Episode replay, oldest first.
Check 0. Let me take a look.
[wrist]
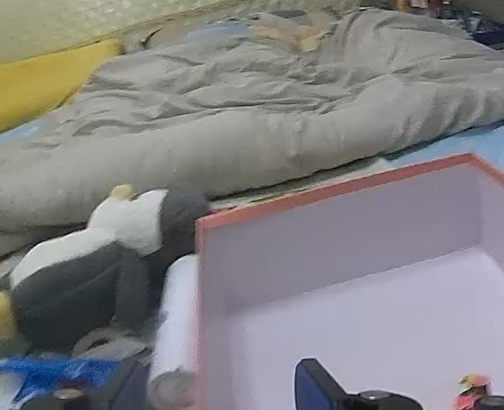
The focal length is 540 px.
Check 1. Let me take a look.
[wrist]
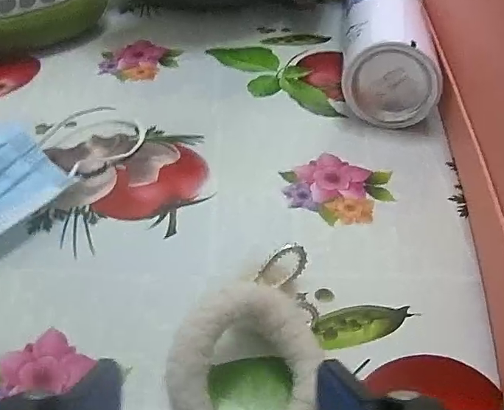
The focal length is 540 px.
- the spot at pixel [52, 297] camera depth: 22.1 cm
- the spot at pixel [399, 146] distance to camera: 31.3 cm
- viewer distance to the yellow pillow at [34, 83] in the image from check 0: 182.4 cm
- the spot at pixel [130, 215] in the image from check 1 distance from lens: 26.1 cm
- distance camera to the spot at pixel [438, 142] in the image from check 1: 31.9 cm
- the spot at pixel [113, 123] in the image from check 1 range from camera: 31.9 cm
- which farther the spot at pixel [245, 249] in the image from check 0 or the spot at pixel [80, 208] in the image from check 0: The spot at pixel [80, 208] in the image from check 0
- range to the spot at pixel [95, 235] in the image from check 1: 24.9 cm
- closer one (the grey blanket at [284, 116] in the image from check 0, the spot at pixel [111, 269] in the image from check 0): The spot at pixel [111, 269] in the image from check 0
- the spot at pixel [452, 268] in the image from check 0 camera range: 57.8 cm
